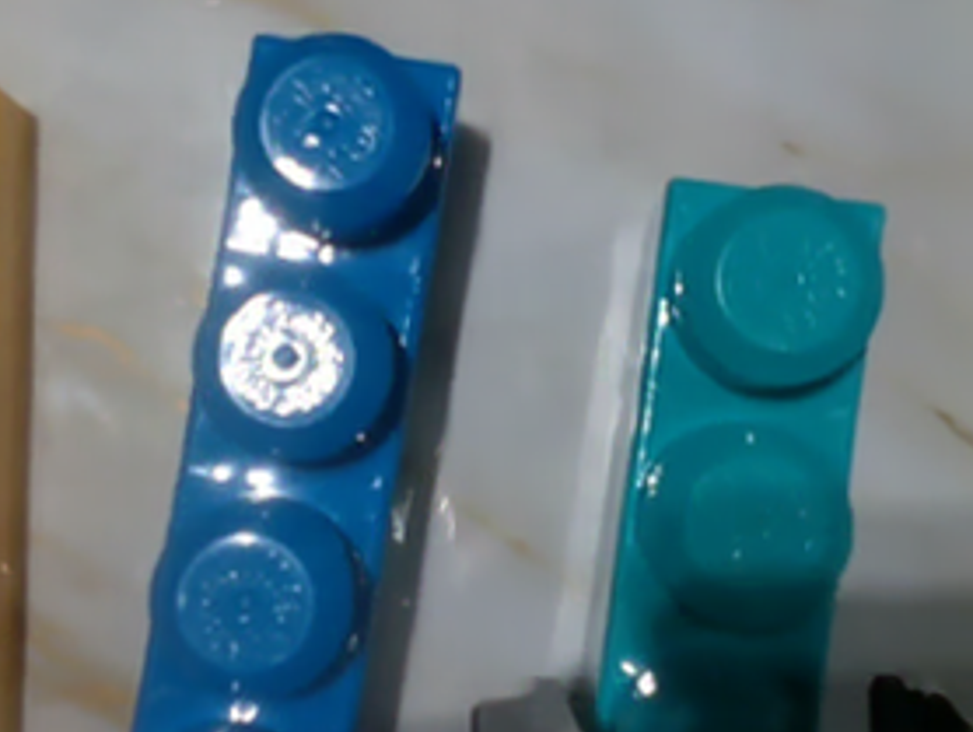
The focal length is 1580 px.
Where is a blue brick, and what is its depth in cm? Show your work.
Position in the image: (344, 113)
Edges: (186, 450), (396, 488)
Size in pixels = √((396 - 186)² + (488 - 450)²) = 213 px
Physical size ≈ 3.0 cm
Distance from the camera = focal length · physical size / size in pixels = 1580 · 3.0 / 213 = 22.3 cm
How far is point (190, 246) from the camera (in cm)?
26.4
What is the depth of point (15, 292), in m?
0.257
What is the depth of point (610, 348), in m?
0.262
